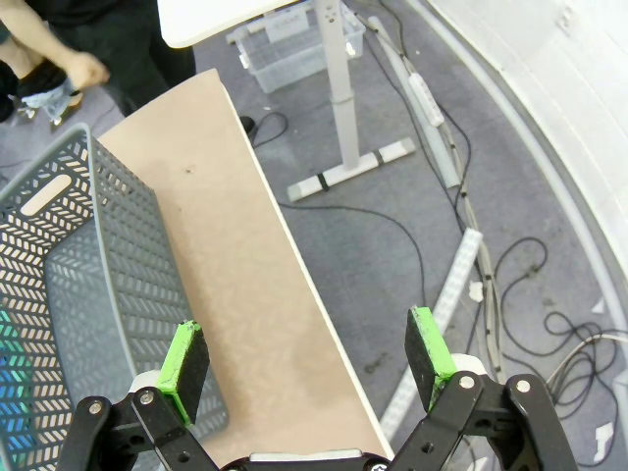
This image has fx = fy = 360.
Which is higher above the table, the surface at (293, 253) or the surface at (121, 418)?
the surface at (121, 418)

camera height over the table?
about 12.2 inches

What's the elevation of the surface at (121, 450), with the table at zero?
about 8.9 inches

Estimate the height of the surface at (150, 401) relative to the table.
about 8.9 inches

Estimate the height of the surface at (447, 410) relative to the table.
about 8.6 inches

